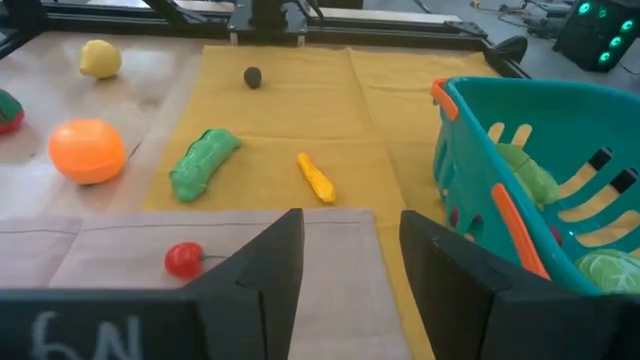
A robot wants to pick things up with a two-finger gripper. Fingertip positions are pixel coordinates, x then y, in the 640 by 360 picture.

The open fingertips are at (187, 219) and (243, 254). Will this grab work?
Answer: No

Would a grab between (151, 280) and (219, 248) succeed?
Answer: Yes

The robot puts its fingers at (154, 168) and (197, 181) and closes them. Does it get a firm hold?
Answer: No

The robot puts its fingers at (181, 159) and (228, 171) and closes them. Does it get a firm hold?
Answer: Yes

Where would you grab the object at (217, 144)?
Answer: [[177, 150], [242, 173]]

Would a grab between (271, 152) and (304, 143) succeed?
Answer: No

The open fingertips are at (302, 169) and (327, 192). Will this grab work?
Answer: No

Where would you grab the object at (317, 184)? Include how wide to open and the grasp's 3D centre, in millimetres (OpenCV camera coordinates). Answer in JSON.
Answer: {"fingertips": [[295, 184], [331, 173]], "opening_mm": 36, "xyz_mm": [-4, 1, 298]}

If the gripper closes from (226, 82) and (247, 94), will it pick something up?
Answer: No

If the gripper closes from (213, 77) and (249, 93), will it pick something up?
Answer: No

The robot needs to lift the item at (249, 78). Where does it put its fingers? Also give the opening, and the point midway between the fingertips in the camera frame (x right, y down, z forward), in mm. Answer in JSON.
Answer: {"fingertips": [[240, 88], [264, 73]], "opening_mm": 48, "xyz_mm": [-84, -123, 415]}

